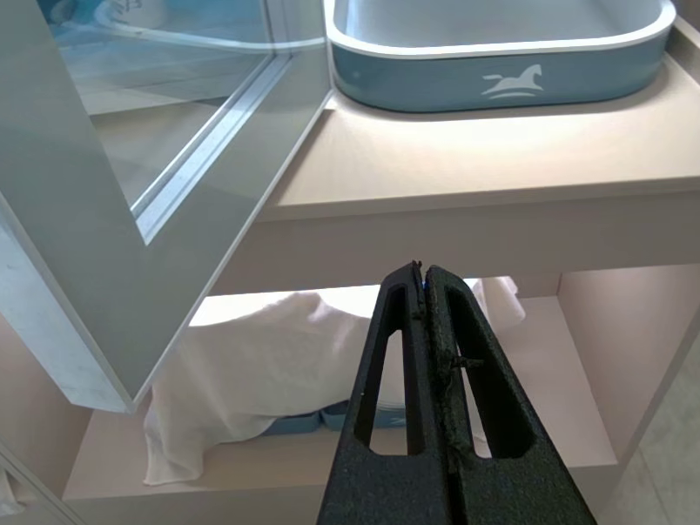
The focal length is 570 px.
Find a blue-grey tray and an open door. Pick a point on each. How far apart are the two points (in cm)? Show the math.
Blue-grey tray: pixel (496, 52), depth ~ 49.6 cm
Open door: pixel (36, 218), depth ~ 22.0 cm
Offset across the image ~ 30.8 cm
Depth offset = 49.6 - 22.0 = 27.6 cm
Distance = sqrt(offset across the image**2 + depth offset**2) = sqrt(30.8**2 + 27.6**2) = 41.4 cm
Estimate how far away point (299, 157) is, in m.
0.50
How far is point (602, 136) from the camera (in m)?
0.49
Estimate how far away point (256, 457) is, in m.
0.85
